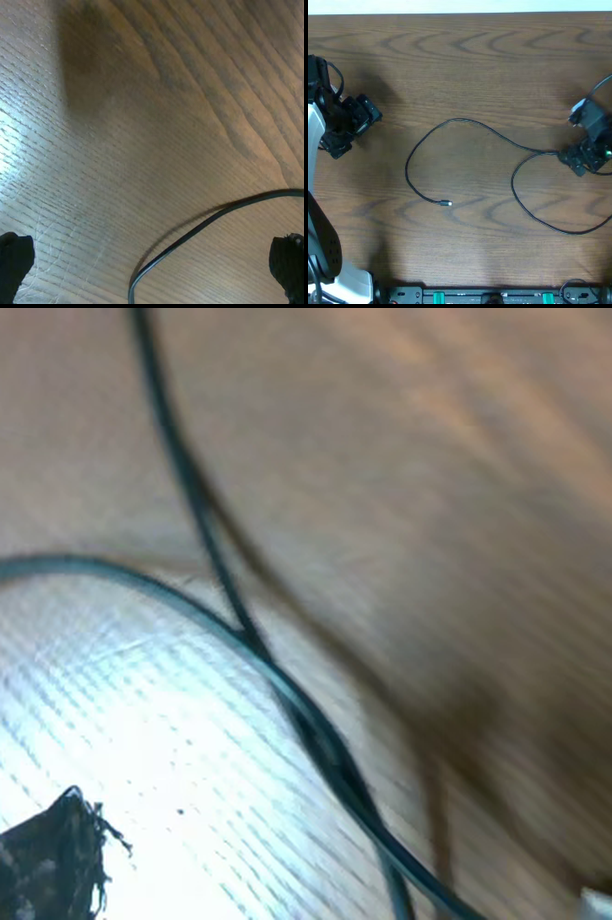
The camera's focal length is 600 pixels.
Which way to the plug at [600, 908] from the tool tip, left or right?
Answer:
Right.
